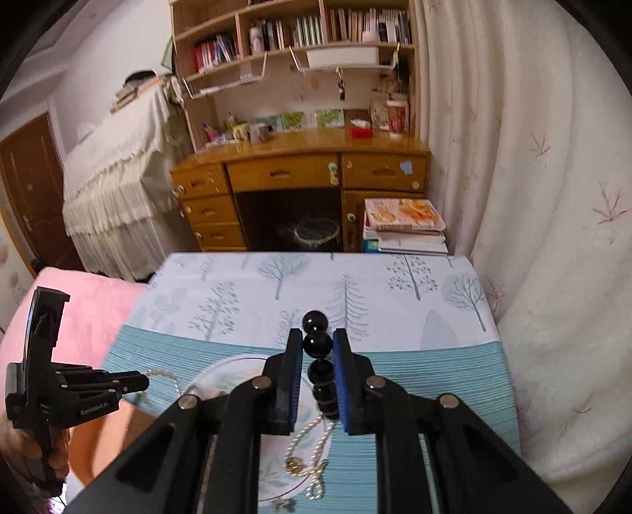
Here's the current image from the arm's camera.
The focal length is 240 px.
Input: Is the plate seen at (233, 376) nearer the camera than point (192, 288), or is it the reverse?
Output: plate seen at (233, 376)
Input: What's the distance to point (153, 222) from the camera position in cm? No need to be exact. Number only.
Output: 107
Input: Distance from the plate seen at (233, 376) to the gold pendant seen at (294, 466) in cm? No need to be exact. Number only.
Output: 14
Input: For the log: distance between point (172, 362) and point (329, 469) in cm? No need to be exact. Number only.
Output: 27
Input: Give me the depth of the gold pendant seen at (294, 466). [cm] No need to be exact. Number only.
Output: 20
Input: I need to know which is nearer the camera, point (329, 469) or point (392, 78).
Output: point (329, 469)
